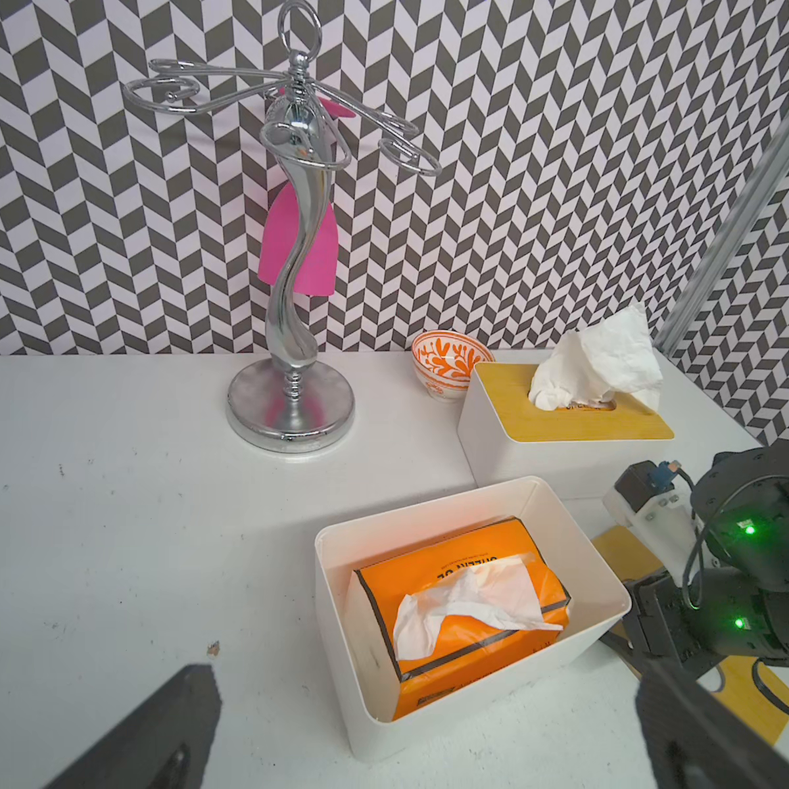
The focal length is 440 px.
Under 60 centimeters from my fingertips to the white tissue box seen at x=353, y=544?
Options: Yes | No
Yes
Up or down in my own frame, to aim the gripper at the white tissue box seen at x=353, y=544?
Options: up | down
down
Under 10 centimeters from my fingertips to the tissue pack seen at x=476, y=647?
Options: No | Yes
No
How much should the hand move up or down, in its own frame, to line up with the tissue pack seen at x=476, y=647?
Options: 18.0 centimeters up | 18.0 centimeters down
18.0 centimeters down
